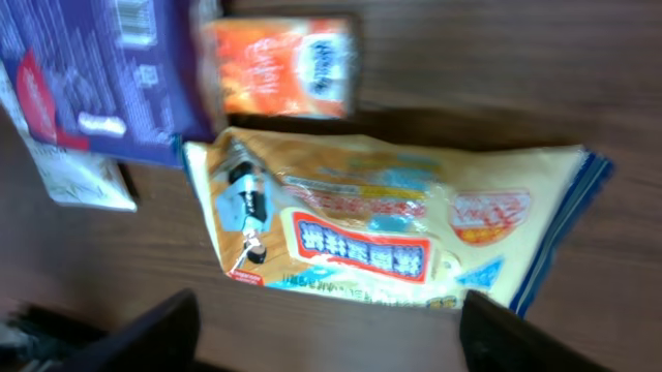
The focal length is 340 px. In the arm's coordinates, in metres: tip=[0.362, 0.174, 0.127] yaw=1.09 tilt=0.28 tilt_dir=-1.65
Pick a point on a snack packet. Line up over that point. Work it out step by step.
Snack packet: at (353, 217)
Going straight down, the gripper lands at: (379, 147)
Error right in the image ≈ -0.010 m
Error up in the image ≈ -0.038 m
Image right, in the arm's axes = (cos(yaw), sin(yaw)) = (cos(1.09), sin(1.09)) = (0.462, 0.887)
Image up, in the arm's axes = (-sin(yaw), cos(yaw)) = (-0.887, 0.462)
Move = error right × image right + error up × image up = -0.010 × (0.462, 0.887) + (-0.038) × (-0.887, 0.462) = (0.029, -0.026) m
New position = tip + move = (0.362, 0.174) + (0.029, -0.026) = (0.391, 0.148) m
Length of the move = √(0.029² + (-0.026)²) = 0.039 m
Lined up before the move (within 0.02 m)? 0.039 ≥ 0.02, so no
